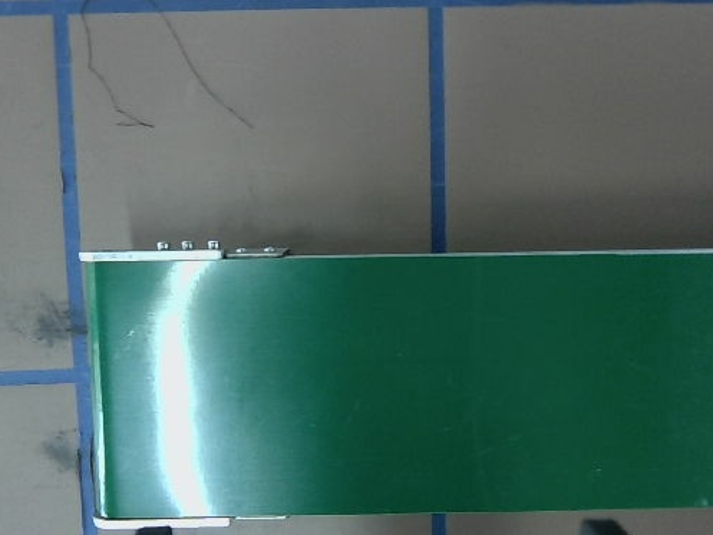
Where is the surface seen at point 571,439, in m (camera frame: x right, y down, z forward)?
(0.124, 0.099, 0.385)

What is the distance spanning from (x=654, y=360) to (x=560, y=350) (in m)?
0.055

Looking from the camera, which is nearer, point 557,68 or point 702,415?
point 702,415

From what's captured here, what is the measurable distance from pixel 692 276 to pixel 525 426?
0.127 metres

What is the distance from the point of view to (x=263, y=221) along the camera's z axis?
439mm

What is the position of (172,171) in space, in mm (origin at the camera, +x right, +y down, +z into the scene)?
(-121, -63, 434)

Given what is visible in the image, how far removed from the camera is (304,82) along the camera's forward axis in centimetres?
43.6

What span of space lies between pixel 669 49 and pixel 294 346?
0.310m

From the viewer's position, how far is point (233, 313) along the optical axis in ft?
1.221

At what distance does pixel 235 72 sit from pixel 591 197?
247 mm

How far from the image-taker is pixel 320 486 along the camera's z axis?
376mm

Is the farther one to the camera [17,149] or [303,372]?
[17,149]

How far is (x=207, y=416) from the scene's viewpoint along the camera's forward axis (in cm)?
37.3

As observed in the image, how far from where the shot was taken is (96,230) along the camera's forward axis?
43.3 cm

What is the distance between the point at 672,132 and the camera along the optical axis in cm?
45.0

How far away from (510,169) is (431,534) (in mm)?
254

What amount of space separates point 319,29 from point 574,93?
0.171 metres

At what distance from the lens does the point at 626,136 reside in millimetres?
449

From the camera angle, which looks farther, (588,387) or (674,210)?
(674,210)

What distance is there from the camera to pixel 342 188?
1.445 feet

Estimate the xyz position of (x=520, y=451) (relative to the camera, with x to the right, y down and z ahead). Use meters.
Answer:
(0.094, 0.106, 0.384)
